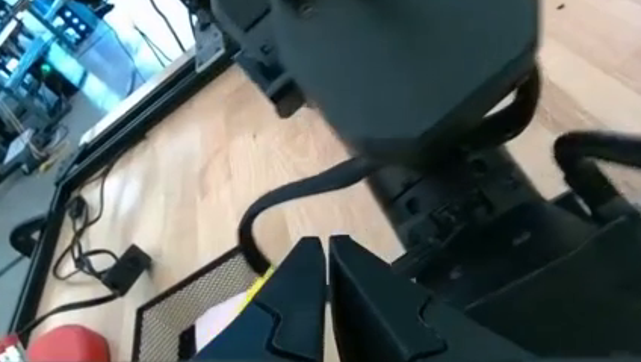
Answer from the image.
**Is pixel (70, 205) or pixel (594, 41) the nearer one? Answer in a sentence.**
Pixel (594, 41) is closest.

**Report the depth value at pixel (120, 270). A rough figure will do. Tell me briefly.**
0.43 m, roughly.

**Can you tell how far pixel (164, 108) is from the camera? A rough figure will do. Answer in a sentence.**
I'd say 0.67 m.

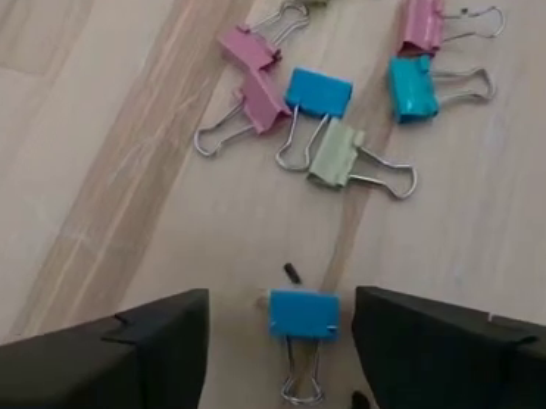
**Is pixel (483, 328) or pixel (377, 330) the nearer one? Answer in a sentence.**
Pixel (483, 328) is closest.

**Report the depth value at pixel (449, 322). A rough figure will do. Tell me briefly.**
0.07 m, roughly.

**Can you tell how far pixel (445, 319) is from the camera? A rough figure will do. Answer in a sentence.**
I'd say 0.08 m.

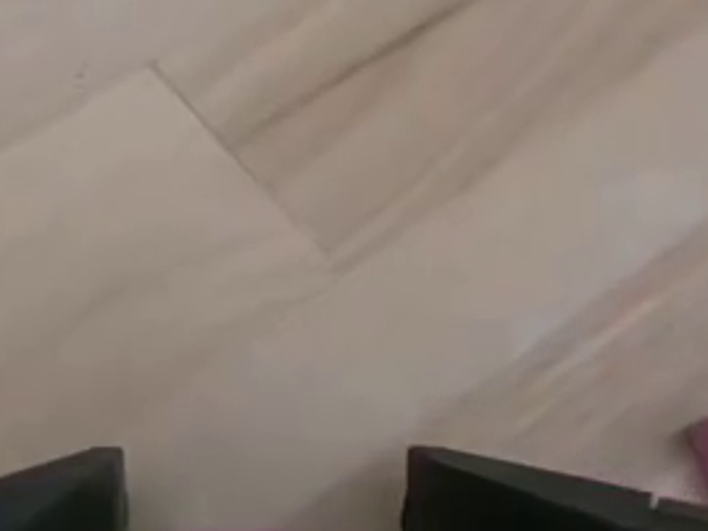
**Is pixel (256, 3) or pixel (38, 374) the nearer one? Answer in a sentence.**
Pixel (38, 374) is closest.

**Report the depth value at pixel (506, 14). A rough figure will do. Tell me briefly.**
0.14 m, roughly.

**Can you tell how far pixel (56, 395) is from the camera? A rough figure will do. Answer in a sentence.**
I'd say 0.10 m.

